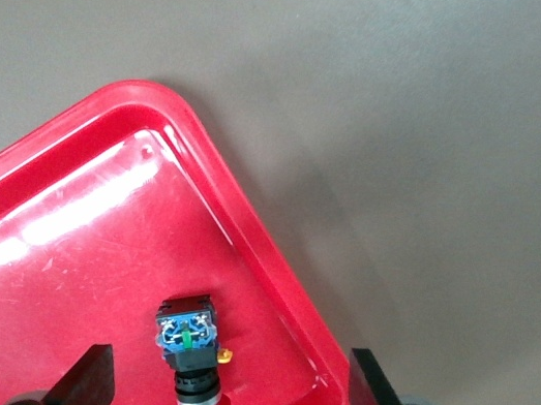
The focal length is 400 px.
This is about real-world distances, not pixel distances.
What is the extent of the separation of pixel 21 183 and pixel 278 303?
0.168m

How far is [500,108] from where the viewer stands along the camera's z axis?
27.1 centimetres

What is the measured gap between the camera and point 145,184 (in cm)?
24.7

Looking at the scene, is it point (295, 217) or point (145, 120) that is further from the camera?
point (295, 217)

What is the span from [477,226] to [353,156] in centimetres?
10.4

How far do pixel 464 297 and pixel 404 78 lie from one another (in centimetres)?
16.0

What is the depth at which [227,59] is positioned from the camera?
24.4 cm

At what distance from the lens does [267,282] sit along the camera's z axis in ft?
0.814

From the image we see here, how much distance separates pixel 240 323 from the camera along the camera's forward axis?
270 mm

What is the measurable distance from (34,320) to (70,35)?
0.589 feet

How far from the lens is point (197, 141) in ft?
0.721

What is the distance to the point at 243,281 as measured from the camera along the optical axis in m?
0.265

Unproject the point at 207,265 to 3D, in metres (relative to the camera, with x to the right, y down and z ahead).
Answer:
(-0.042, 0.041, 0.260)

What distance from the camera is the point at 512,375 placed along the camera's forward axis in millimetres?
305

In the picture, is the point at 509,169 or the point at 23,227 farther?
the point at 509,169

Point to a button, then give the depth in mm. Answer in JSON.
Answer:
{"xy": [188, 351], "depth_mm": 237}

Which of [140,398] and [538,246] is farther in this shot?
[538,246]

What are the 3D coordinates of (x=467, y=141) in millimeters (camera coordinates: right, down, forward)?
(130, -41, 271)
